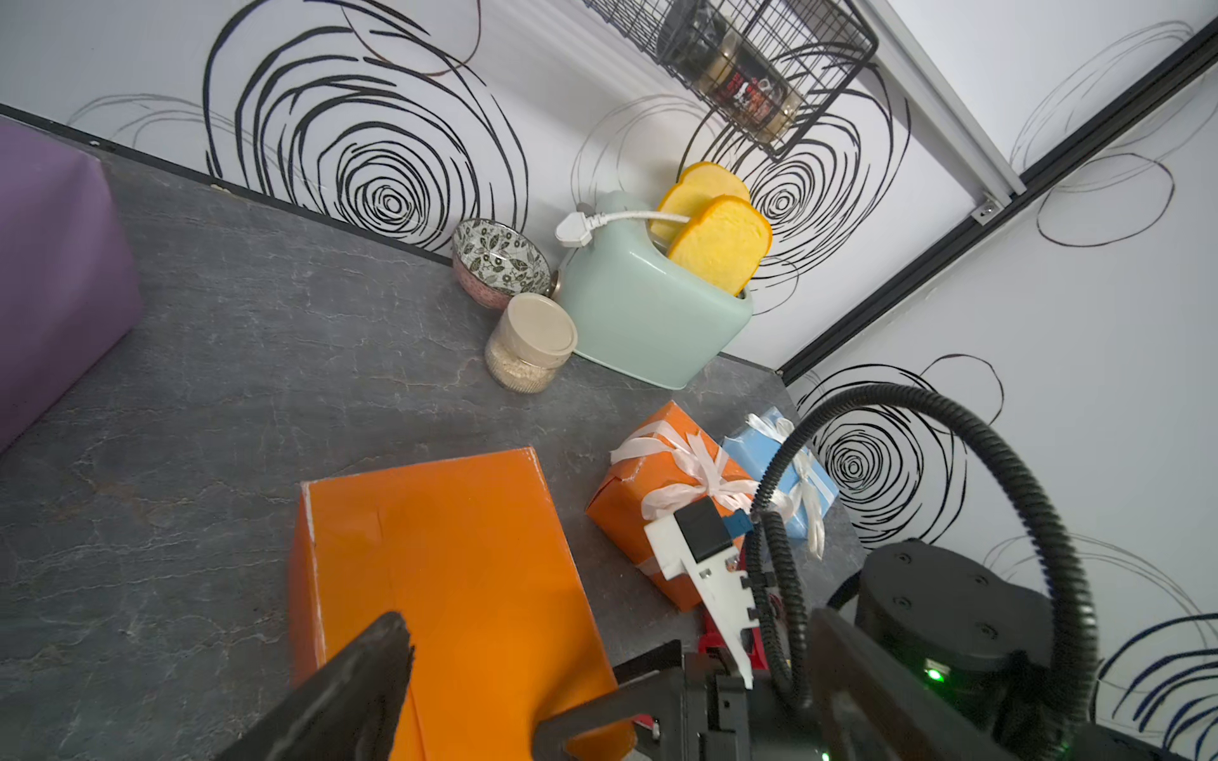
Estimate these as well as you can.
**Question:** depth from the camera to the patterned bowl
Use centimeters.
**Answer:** ~53.9 centimetres

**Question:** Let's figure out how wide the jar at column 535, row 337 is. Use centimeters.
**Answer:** ~7.4 centimetres

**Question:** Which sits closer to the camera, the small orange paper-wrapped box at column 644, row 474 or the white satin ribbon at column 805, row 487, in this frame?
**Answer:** the small orange paper-wrapped box

